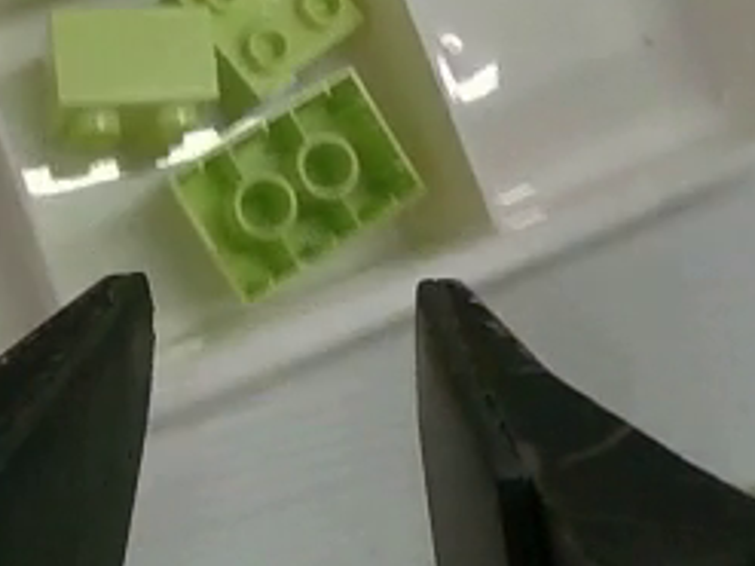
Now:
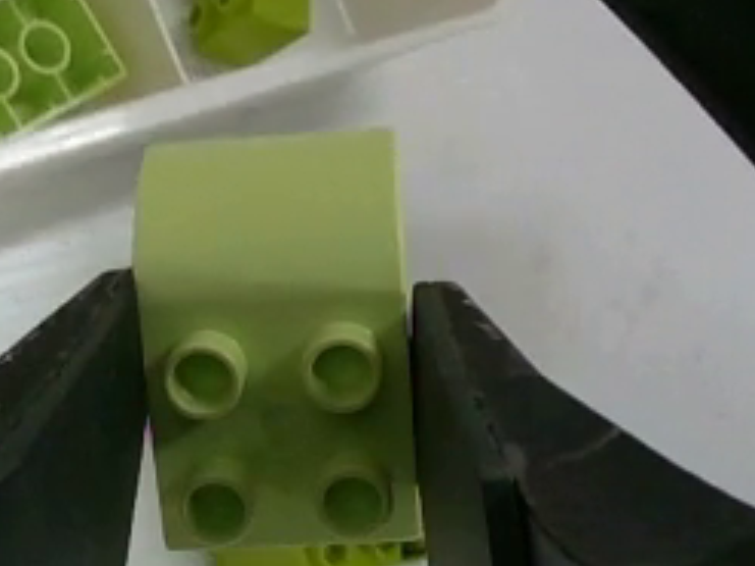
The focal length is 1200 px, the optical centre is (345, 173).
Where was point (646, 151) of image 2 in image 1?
out of view
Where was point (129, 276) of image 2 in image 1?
on the gripper
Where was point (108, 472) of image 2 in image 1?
on the gripper
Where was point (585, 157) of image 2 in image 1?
out of view
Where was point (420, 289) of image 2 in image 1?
on the gripper
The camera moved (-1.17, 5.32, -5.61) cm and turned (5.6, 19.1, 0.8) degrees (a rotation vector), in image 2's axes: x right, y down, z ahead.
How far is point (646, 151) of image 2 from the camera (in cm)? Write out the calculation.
Match in image 1: out of view, so can't triangulate
Depth by eye ≈ 47.0 cm
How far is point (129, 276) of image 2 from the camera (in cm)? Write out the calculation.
Match in image 1: it moves with the camera, so can't triangulate
Depth by eye ≈ 14.3 cm
